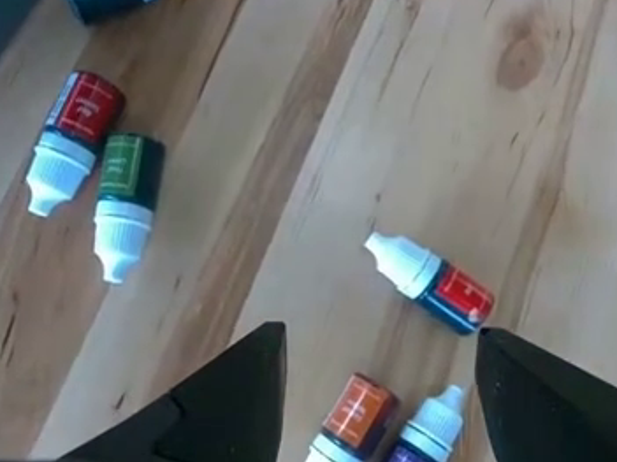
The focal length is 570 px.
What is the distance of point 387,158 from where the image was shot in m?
0.217

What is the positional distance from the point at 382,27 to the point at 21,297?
0.165 metres

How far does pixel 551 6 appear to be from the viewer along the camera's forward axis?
0.789 ft

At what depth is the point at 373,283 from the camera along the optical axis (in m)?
0.207

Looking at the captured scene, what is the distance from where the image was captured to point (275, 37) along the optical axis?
0.725ft

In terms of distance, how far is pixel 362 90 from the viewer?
221 mm

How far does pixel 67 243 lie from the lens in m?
0.196

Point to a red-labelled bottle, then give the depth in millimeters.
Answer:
[69,139], 187 millimeters

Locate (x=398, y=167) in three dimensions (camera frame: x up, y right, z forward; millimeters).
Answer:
(24, 34, 217)

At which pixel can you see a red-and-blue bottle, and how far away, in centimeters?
(435,287), 19.3 centimeters

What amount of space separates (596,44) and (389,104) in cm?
9.9

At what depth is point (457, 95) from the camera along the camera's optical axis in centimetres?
22.6

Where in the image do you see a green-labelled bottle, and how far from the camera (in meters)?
(122, 202), 0.185 meters

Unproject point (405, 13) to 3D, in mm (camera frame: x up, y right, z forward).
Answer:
(87, 39, 230)

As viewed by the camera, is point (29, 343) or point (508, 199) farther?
point (508, 199)

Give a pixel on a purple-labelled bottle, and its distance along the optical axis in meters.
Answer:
(412, 457), 0.180 meters

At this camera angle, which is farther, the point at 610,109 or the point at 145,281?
the point at 610,109

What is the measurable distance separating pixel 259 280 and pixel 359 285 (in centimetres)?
3.6

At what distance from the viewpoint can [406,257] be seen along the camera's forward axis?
0.641ft

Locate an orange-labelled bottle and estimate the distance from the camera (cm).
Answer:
(345, 431), 17.9 cm

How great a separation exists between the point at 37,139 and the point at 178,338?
0.275ft
